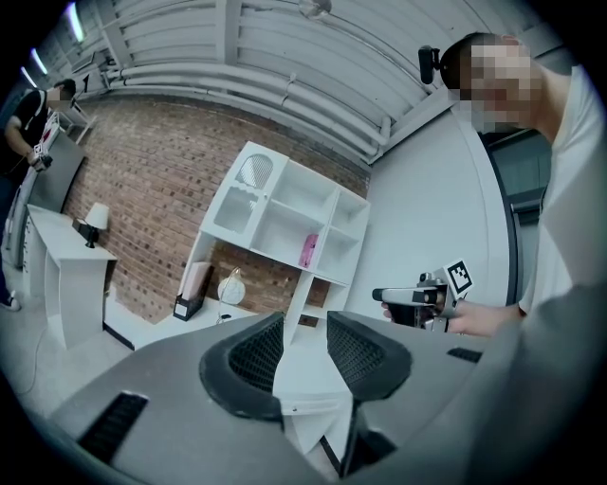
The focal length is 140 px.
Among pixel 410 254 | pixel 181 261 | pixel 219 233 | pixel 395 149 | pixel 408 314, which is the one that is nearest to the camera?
pixel 408 314

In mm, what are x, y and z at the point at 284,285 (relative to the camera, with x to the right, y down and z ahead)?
(-160, 360, 1120)

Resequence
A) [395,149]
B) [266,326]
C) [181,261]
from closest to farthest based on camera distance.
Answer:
[266,326]
[181,261]
[395,149]

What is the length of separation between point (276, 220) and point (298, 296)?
586 mm

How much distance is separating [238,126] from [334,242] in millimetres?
1462

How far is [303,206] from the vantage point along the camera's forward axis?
1151mm

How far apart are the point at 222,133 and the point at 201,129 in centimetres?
23.2

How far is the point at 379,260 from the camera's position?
3.322 ft

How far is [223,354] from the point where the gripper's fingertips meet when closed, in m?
0.075

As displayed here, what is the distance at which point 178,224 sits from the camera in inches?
35.76

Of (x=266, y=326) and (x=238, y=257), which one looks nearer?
(x=266, y=326)

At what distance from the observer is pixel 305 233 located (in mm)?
1135

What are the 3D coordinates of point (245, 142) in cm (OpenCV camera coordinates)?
(-54.6, -92.1, 112.3)

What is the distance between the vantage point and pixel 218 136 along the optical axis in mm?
1047

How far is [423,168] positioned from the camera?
84.6cm

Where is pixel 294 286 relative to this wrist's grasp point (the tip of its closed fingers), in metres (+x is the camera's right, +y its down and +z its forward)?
(-0.086, 0.321, 1.036)

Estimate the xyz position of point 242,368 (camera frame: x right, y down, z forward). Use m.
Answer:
(-0.034, 0.070, 0.060)

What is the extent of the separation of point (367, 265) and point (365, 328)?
1.156 m

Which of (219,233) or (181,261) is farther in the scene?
(181,261)

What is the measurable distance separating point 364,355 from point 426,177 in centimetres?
126.0

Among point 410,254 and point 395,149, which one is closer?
point 410,254

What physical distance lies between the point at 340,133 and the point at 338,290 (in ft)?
4.501

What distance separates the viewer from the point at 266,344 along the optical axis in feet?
0.288

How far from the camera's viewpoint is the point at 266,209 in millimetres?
849

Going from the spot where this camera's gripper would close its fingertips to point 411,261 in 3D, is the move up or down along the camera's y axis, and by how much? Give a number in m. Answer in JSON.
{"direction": "down", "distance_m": 0.076}

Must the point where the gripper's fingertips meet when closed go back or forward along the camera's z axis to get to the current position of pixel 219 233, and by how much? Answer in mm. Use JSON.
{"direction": "forward", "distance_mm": 609}

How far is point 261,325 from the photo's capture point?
8.9 centimetres
